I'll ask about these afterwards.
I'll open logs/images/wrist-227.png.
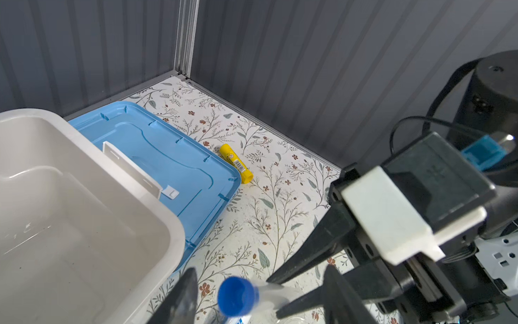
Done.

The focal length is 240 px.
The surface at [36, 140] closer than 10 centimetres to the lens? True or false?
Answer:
false
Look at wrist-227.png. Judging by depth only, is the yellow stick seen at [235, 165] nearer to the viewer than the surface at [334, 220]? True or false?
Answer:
false
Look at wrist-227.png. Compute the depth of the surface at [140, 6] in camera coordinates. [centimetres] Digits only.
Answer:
52.0
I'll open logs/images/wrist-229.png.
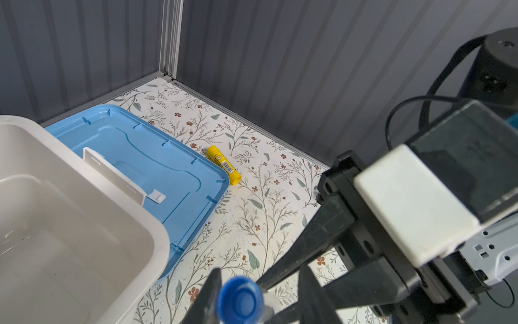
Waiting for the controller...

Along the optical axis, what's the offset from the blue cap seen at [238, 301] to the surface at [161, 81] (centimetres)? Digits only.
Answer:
58.3
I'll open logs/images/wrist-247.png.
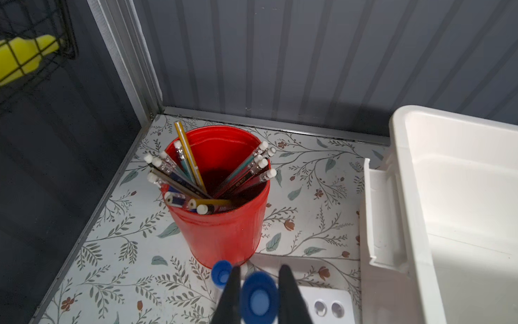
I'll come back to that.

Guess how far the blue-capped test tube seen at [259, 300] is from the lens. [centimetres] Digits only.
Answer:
7.8
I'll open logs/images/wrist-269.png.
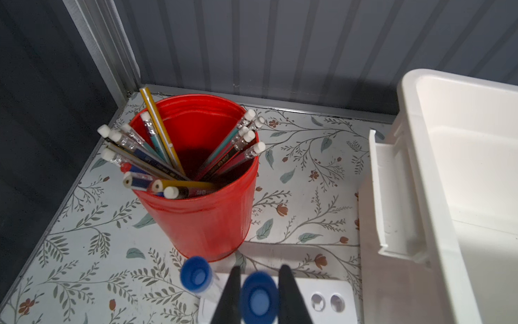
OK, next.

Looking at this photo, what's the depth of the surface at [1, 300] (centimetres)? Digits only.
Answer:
28.2
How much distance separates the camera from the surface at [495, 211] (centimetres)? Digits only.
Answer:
33.0
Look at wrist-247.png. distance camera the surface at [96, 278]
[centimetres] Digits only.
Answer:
31.0
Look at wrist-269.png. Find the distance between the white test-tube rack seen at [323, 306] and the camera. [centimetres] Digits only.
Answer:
22.8
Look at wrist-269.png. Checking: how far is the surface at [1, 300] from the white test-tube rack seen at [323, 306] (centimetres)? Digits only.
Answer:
36.1
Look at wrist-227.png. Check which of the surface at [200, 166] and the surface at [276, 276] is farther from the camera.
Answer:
surface at [200, 166]
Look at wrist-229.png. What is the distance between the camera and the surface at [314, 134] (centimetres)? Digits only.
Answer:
69.8
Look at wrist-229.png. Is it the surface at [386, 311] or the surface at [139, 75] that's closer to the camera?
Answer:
surface at [386, 311]
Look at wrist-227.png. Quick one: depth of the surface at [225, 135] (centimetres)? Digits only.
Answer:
59.2
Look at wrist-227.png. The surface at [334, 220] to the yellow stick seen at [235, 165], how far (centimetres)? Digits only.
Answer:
35.8
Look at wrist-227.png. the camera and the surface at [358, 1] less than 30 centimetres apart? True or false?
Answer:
false
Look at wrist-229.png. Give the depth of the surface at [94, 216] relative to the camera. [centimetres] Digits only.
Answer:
25.4
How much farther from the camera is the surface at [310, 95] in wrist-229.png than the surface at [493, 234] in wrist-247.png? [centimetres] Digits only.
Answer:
28.1
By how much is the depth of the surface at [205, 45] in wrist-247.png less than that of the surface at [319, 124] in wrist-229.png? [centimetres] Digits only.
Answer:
27.4
